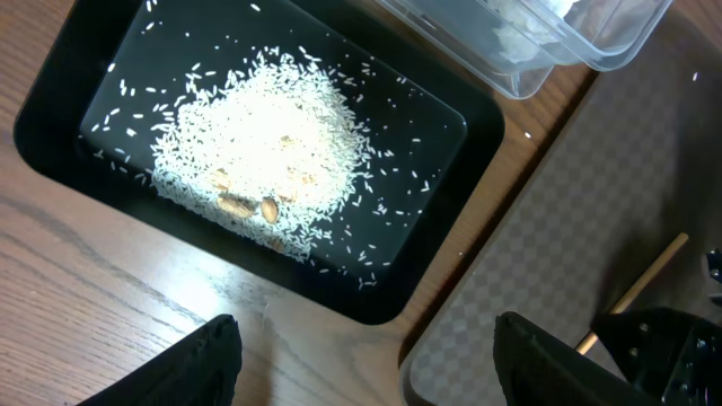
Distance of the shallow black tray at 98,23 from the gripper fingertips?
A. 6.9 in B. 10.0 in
B
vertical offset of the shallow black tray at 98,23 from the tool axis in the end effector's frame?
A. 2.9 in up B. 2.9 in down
A
